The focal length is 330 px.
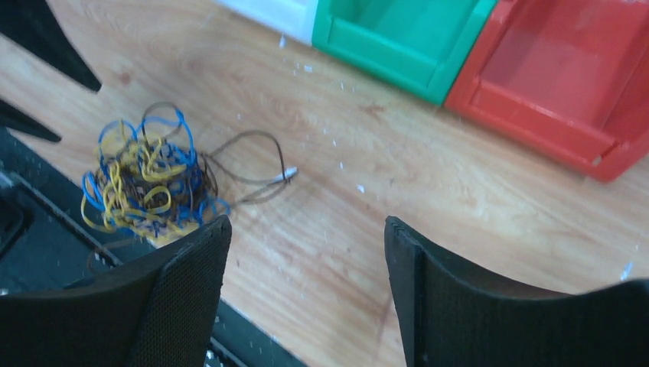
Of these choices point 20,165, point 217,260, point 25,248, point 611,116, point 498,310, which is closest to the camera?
point 498,310

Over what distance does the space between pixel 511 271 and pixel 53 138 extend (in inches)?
12.58

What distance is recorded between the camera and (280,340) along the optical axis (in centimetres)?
25.4

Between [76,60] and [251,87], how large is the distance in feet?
0.47

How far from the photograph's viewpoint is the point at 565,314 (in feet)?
0.15

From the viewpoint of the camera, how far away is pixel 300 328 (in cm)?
25.4

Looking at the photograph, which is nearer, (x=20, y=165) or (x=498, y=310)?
(x=498, y=310)

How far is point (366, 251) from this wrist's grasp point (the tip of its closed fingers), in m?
0.12

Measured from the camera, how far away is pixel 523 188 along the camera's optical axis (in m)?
0.25

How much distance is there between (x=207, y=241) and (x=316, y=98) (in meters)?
0.21

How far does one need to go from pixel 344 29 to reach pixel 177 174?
6.67 inches

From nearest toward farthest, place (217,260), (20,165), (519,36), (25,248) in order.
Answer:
(217,260)
(519,36)
(25,248)
(20,165)

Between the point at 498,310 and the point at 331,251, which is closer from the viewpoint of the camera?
the point at 498,310

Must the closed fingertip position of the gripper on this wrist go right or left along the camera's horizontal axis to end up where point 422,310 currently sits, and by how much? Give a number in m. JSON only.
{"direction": "right", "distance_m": 0.035}

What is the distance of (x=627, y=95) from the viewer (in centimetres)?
24.0

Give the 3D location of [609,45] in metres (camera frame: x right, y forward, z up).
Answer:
(0.230, 0.261, 0.109)

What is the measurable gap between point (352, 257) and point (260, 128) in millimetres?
141

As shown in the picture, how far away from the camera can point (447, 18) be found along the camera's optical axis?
293 millimetres

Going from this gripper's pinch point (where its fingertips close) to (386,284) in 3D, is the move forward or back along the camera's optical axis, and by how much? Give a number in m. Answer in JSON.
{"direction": "forward", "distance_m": 0.101}

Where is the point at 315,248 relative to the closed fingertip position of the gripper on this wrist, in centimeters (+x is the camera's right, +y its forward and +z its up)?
(0.1, 11.7, -3.5)

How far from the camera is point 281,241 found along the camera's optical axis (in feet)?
0.90

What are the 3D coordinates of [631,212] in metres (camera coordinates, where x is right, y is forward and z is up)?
(0.221, 0.233, -0.022)

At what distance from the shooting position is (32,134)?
0.19m

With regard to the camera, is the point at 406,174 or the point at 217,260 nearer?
the point at 217,260

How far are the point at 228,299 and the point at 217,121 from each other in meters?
0.16

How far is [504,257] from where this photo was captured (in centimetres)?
24.0

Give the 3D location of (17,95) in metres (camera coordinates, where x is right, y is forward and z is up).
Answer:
(-0.343, 0.368, 0.098)
